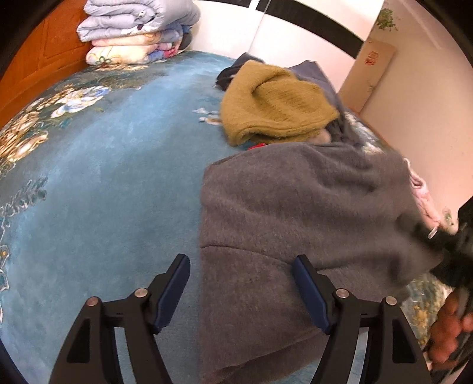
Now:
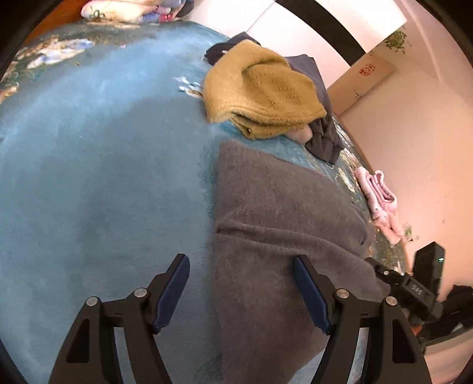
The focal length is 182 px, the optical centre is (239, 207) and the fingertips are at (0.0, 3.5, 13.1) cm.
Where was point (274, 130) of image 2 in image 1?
[292, 140]
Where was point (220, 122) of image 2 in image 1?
[242, 143]
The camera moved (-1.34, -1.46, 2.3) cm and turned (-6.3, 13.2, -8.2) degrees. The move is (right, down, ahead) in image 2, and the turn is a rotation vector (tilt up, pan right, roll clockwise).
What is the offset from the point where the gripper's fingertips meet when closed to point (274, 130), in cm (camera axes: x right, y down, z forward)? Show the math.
In image 1: (292, 140)
Lens distortion: too large to triangulate
Estimated depth: about 27.7 cm
Right of the camera: about 5.8 cm
Down from the camera: about -12.8 cm
Offset = (right, down, depth) - fingertips = (5.8, -12.8, 27.7) - (0.0, 3.5, 13.1) = (5.8, -16.3, 14.6) cm
Between the fingers? no
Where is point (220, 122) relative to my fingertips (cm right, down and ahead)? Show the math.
In image 1: (242, 143)
Lens distortion: too large to triangulate
Estimated depth: about 24.5 cm
Right of the camera: about -2.8 cm
Down from the camera: about -12.5 cm
Offset = (right, down, depth) - fingertips = (-2.8, -12.5, 24.5) - (0.0, 3.5, 13.1) = (-2.8, -16.0, 11.4) cm
Between the fingers? no
